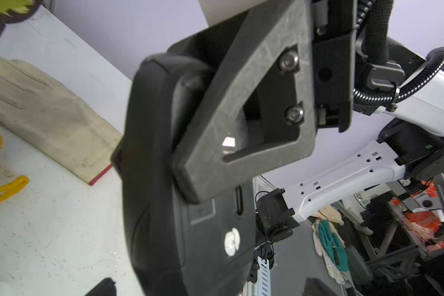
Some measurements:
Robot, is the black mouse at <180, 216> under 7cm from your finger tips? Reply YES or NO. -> YES.
